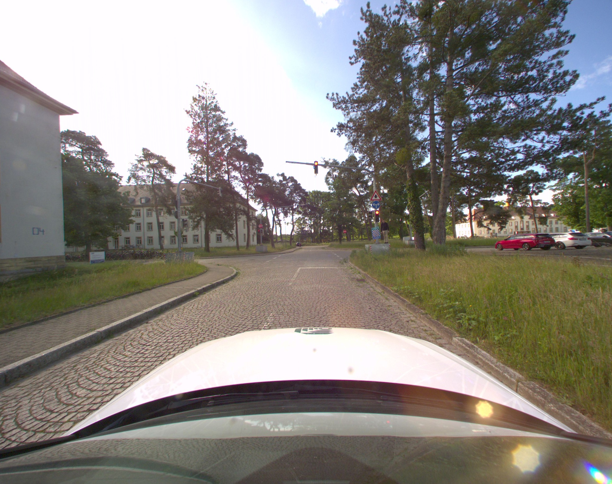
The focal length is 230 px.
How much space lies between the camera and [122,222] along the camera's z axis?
101ft

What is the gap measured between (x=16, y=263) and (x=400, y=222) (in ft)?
158

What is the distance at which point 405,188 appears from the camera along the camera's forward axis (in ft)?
56.8

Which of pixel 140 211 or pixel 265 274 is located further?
pixel 140 211

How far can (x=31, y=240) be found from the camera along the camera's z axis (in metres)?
15.3

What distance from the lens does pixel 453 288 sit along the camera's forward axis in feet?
14.6

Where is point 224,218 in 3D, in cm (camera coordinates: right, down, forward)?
(-1166, -290, 3099)

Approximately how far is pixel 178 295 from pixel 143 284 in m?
2.09

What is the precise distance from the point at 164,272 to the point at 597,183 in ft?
296

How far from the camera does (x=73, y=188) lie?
91.6 ft

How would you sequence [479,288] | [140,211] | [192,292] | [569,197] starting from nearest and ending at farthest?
[479,288] < [192,292] < [140,211] < [569,197]

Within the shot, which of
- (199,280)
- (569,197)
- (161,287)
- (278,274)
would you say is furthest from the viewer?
(569,197)

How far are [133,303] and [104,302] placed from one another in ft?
2.34

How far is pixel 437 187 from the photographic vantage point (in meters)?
20.2

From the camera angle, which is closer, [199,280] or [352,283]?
[352,283]

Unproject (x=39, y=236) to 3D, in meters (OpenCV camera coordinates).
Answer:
(-18.56, -0.25, 15.70)

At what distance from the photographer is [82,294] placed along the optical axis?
6209mm

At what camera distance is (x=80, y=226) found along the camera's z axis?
25.7m

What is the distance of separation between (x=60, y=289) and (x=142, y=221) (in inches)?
2420

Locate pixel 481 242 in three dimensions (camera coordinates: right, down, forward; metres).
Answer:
(23.47, 0.28, 31.39)

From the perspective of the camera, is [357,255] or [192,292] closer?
[192,292]

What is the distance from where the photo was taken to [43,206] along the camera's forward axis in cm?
1597

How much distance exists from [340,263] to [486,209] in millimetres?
34415
